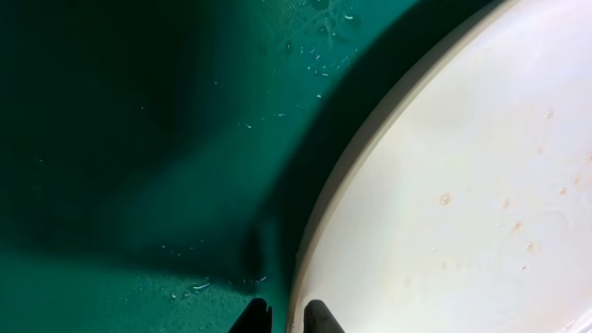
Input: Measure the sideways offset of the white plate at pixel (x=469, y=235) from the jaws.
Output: Right: 6.4 cm.
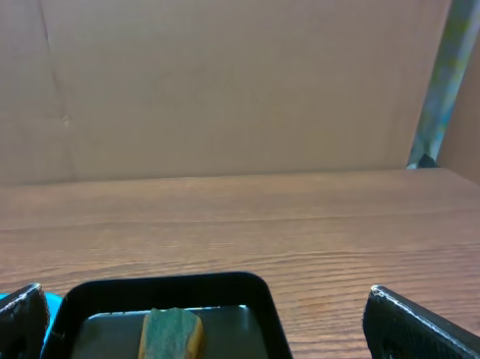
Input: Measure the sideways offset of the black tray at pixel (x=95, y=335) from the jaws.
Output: Left: 10.0 cm.
